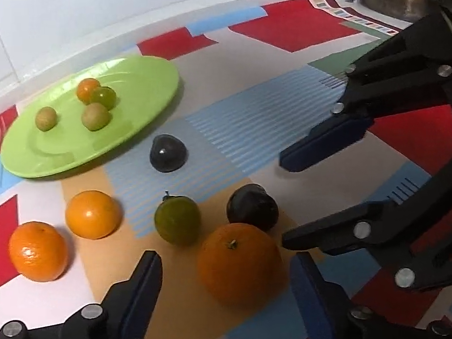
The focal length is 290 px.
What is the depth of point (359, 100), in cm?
12.6
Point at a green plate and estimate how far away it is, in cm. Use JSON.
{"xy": [145, 83], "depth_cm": 29.6}
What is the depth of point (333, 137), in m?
0.137
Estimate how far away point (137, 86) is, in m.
0.298
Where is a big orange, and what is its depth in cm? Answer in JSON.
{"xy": [238, 262], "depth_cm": 12.1}
